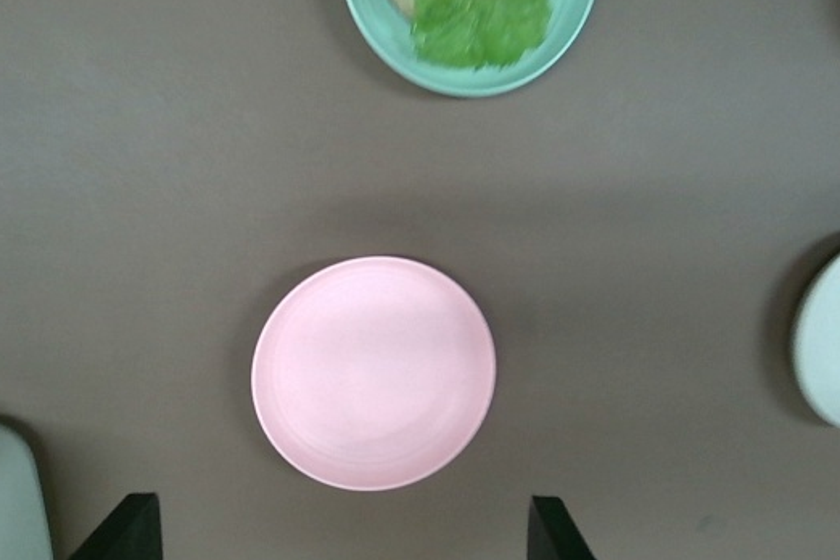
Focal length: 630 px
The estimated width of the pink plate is 20.1 centimetres.
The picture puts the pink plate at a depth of 52.7 centimetres.
